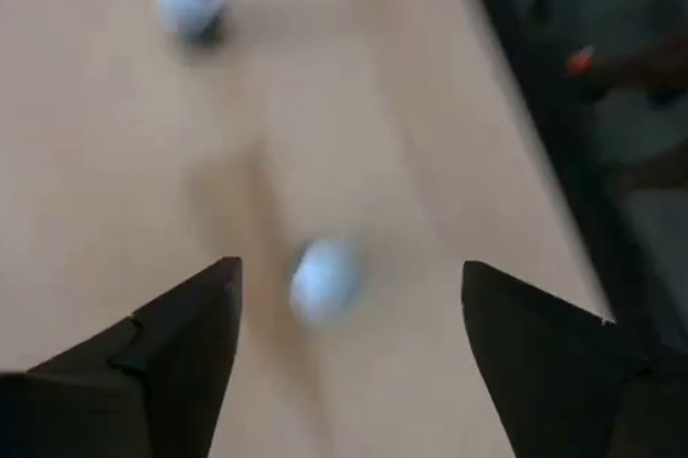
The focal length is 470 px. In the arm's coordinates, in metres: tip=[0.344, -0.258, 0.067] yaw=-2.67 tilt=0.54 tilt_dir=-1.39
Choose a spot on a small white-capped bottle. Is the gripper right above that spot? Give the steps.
Small white-capped bottle: at (326, 278)
Spot straight below the gripper: (346, 283)
Offset right in the picture ~ -0.005 m
Offset up in the picture ~ 0.001 m
Picture right, in the arm's axes = (cos(yaw), sin(yaw)) = (cos(-2.67), sin(-2.67)) = (-0.891, -0.454)
Picture up, in the arm's axes = (-sin(yaw), cos(yaw)) = (0.454, -0.891)
Move = offset right * picture right + offset up * picture up = -0.005 * (-0.891, -0.454) + 0.001 * (0.454, -0.891) = (0.005, 0.001) m
Goal = tip + move = (0.344, -0.258) + (0.005, 0.001) = (0.349, -0.257) m
Length of the move = sqrt(0.005**2 + 0.001**2) = 0.005 m
Lined up (within 0.02 m)? 0.005 < 0.02, so yes
